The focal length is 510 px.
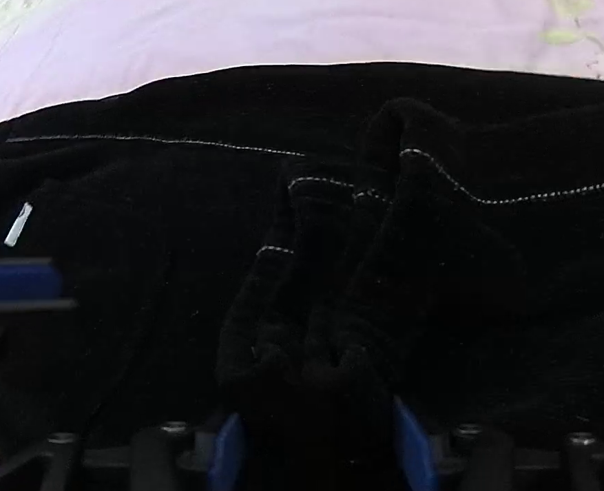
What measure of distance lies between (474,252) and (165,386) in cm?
15.8

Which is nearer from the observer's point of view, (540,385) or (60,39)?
(540,385)

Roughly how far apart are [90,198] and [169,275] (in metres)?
0.10

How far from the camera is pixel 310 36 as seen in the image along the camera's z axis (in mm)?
336

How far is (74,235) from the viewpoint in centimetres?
30.7

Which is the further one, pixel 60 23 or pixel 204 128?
pixel 60 23

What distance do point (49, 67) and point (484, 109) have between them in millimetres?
489

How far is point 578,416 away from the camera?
0.462 ft

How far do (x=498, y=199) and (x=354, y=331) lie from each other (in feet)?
0.32

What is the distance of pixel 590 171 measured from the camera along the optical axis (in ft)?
0.64

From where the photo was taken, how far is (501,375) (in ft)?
0.52

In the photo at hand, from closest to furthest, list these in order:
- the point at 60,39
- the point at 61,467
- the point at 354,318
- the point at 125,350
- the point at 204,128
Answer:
the point at 61,467 → the point at 354,318 → the point at 125,350 → the point at 204,128 → the point at 60,39

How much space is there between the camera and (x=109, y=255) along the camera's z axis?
0.29 meters

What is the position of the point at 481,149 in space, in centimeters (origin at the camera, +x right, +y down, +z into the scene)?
(7.7, -4.2, 21.1)

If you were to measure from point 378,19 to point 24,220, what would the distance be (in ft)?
0.93

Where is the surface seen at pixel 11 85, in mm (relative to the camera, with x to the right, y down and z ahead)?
(-356, -201, 537)

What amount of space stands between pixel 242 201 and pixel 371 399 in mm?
161

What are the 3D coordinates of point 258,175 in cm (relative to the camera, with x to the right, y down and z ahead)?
(-2.3, -3.7, 27.2)

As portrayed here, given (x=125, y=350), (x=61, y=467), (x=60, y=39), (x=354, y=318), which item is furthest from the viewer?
(x=60, y=39)

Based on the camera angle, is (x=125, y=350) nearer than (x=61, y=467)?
No

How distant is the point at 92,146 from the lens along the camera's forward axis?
33.5cm

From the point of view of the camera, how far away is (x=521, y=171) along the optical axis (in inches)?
8.07

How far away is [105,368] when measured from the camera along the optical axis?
253 mm
